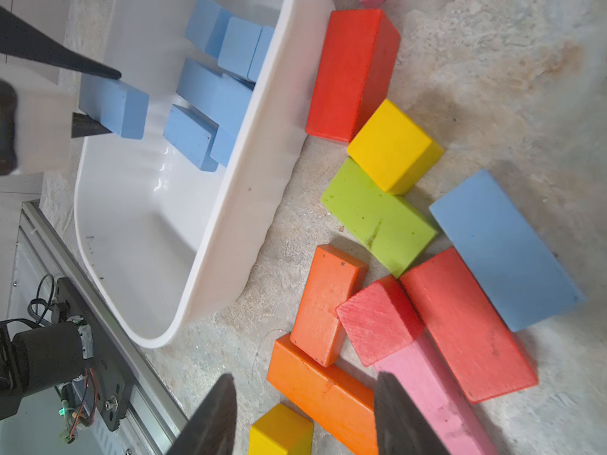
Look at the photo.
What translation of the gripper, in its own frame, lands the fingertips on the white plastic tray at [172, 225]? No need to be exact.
left 13 cm, down 5 cm, forward 19 cm
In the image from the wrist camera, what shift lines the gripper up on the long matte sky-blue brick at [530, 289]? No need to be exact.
right 9 cm, up 0 cm
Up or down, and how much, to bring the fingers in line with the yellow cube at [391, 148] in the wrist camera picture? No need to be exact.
up 5 cm
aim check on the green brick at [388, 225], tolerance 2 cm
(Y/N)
N
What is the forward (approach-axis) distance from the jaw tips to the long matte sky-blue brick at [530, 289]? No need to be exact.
roughly 4 cm
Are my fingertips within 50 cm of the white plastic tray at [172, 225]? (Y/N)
Y
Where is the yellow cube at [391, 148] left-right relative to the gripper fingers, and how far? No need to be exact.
right 4 cm
